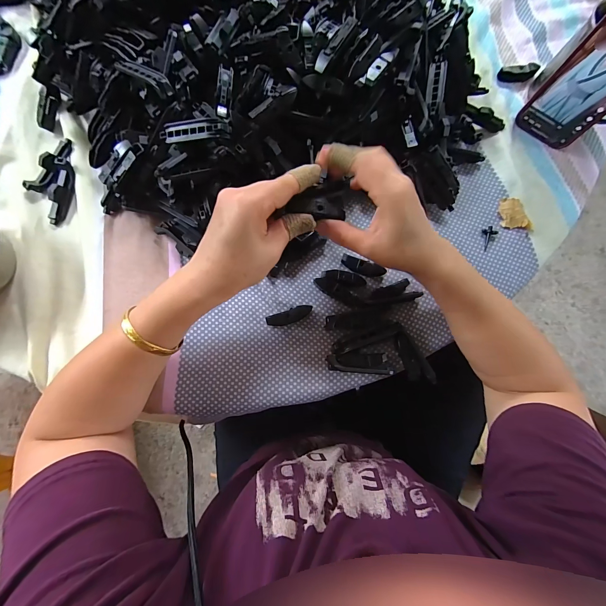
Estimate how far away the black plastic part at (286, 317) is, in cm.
31.3
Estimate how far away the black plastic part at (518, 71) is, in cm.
37.9
